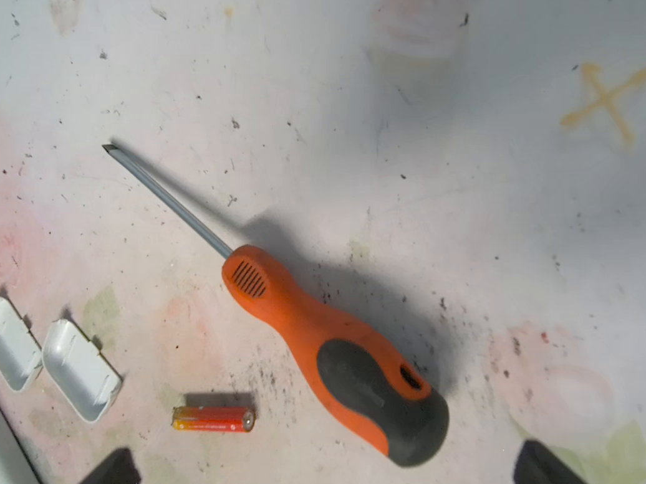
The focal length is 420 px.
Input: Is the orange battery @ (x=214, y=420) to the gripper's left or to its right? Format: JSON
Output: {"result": "left"}
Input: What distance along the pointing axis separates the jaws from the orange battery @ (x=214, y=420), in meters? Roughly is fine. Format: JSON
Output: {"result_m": 0.08}
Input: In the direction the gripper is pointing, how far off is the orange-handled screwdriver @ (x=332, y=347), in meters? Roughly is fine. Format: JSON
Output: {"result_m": 0.05}
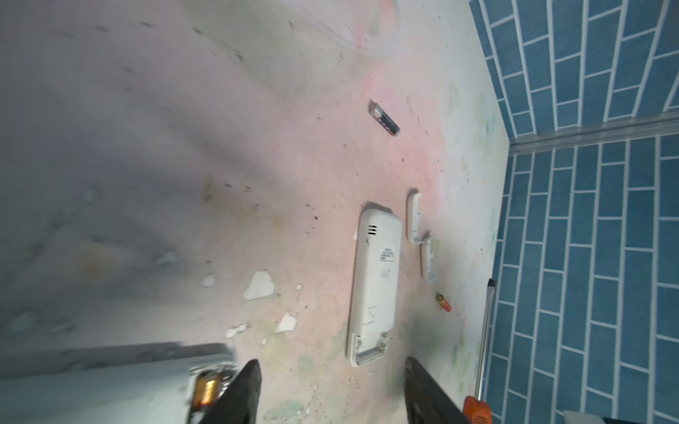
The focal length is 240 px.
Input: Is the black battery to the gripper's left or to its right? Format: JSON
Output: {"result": "right"}
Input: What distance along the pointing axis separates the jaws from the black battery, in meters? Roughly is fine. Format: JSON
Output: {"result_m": 0.19}
